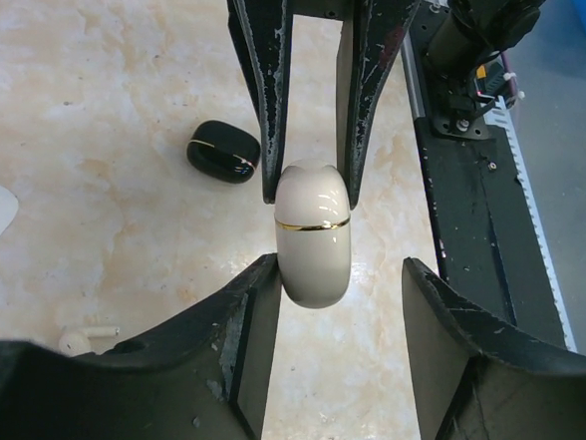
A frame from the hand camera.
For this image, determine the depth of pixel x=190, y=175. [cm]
33.9 centimeters.
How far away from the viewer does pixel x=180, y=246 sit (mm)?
315 millimeters.
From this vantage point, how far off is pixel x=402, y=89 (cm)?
44.7 centimeters.
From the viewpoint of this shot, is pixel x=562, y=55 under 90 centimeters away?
Yes.
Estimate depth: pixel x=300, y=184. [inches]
4.9 inches.
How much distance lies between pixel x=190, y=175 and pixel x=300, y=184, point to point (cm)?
23.1 centimeters.
